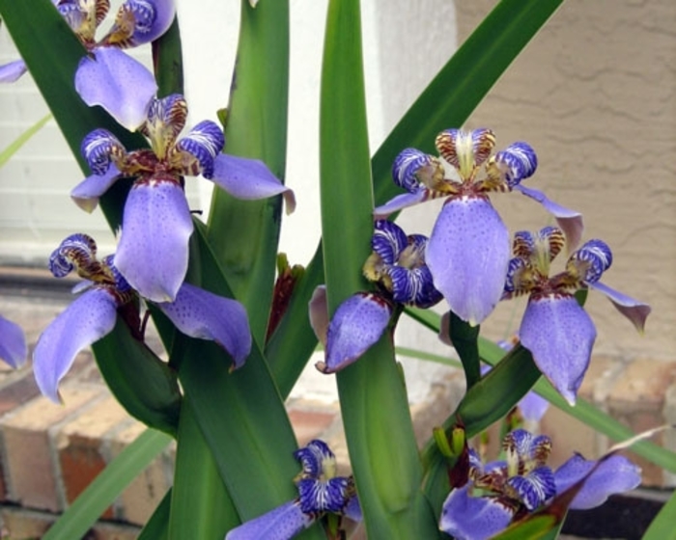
[INFO] the drooping petal seen at <469, 256> actual length (inches): 2
[INFO] the purple iris flower seen at <165, 192> width (real) (inches): 3
[INFO] the drooping petal seen at <469, 256> physical width (inches): 1
